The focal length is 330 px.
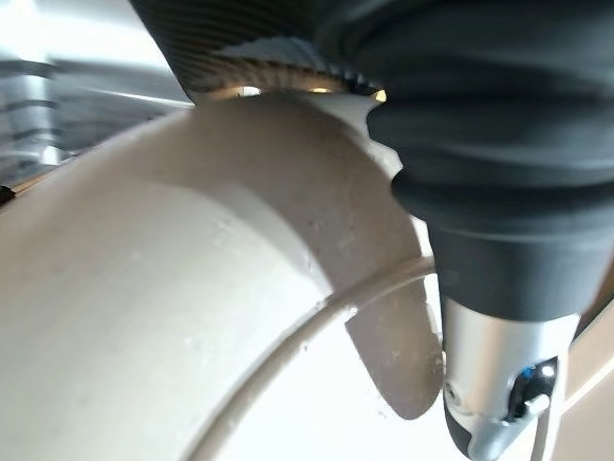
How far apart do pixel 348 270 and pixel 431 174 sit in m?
0.03

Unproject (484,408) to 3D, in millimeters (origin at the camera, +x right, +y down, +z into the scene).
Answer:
(42, 42, 74)

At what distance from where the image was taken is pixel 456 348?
0.242 ft

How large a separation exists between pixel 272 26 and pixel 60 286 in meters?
0.07

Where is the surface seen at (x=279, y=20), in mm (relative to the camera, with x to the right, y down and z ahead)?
(-5, -41, 70)

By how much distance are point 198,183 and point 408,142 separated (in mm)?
45

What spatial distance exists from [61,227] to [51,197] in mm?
11

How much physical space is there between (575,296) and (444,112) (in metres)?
0.04

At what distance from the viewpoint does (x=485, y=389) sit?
7.2cm

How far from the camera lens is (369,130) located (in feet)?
0.23

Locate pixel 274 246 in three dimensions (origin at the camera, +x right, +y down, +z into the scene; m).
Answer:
(-0.007, 0.004, 0.074)

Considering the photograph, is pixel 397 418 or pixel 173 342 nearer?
pixel 173 342

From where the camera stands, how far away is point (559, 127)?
0.157ft

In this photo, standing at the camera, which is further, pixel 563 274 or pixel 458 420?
pixel 458 420

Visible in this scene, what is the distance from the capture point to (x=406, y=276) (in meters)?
0.08

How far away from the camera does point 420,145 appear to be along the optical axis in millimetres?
60

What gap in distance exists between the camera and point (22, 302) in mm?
65

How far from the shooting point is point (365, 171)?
87 mm

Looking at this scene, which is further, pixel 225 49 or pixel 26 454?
pixel 225 49

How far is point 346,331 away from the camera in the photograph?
0.08 meters

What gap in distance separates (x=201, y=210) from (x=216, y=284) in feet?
0.05
